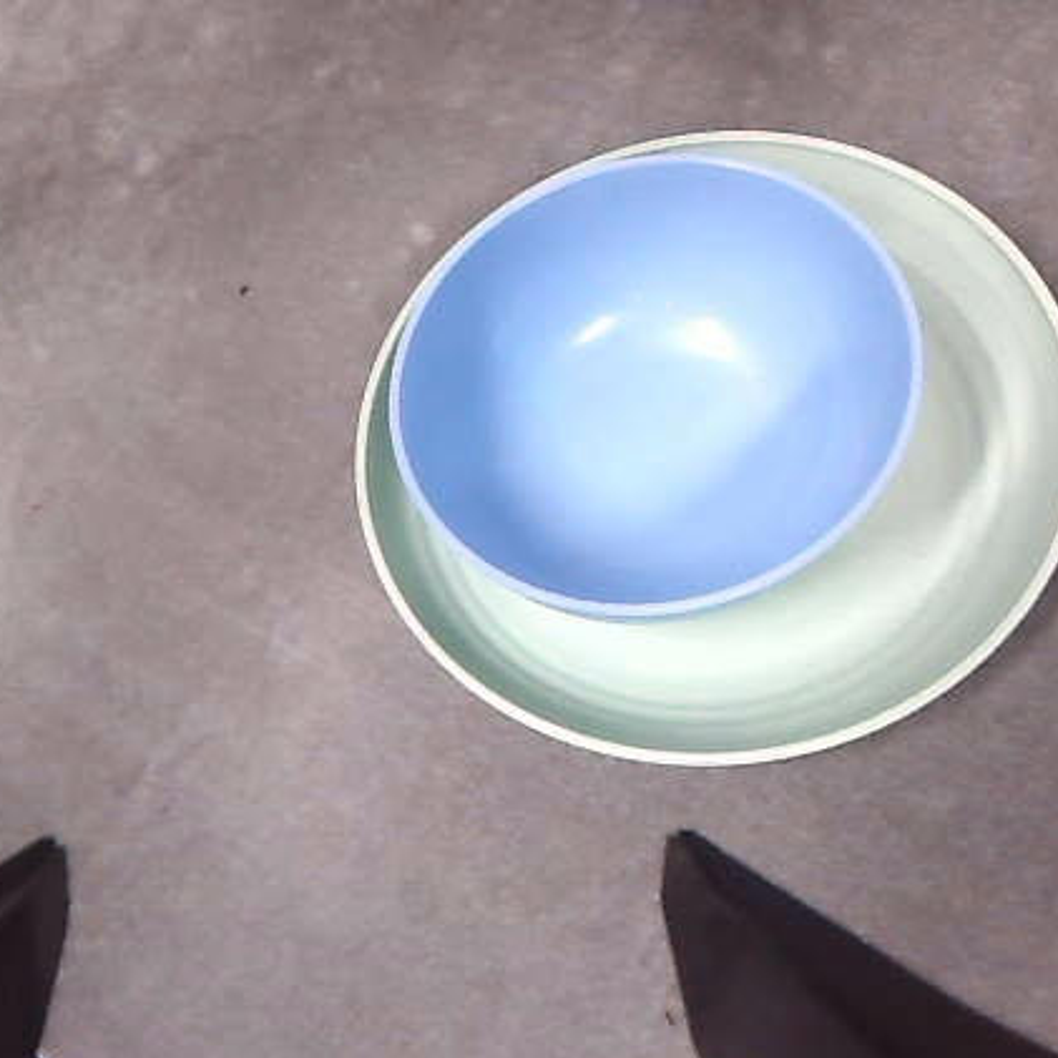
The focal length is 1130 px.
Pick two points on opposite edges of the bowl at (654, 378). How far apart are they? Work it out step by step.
True size ≈ 13.9 cm
Edge pixels: (390, 387), (918, 387)
Apparent size = 918 − 390 = 528 px
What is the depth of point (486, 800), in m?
0.33
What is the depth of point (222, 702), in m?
0.37
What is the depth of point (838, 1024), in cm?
8.5
